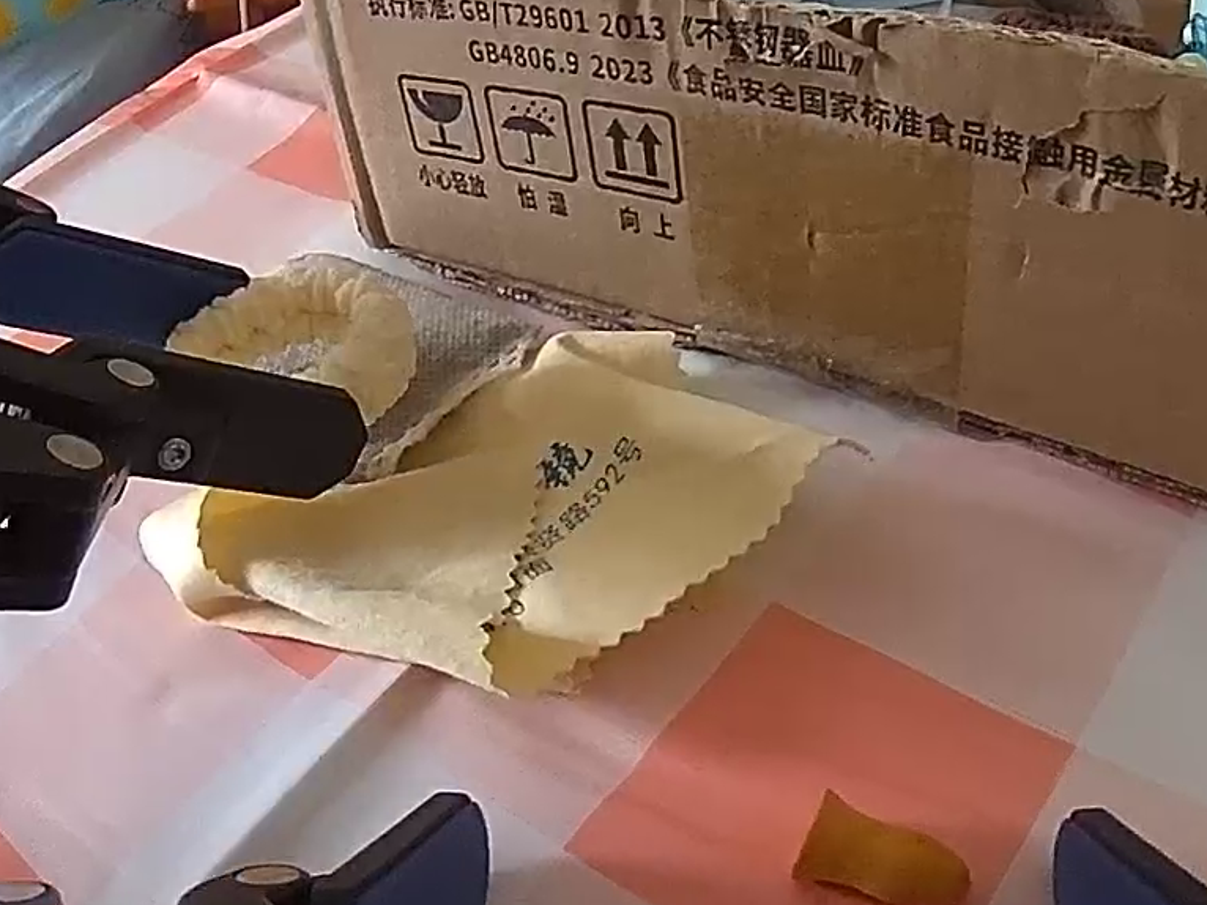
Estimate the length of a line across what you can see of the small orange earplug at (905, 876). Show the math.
Physical span ≈ 2.4 cm
Endpoints: (805, 832), (963, 901)
Span in pixels = √((963 - 805)² + (901 - 832)²) = 172 px
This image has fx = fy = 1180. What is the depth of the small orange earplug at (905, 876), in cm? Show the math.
Distance = focal length × physical span / span in pixels = 1180 × 2.4 / 172 = 16.5 cm
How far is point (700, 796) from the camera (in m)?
0.170
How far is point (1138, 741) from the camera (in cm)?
17.4
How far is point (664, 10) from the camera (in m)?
0.184
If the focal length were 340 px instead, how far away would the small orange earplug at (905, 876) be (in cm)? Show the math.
Distance = focal length × physical span / span in pixels = 340 × 2.4 / 172 = 4.7 cm
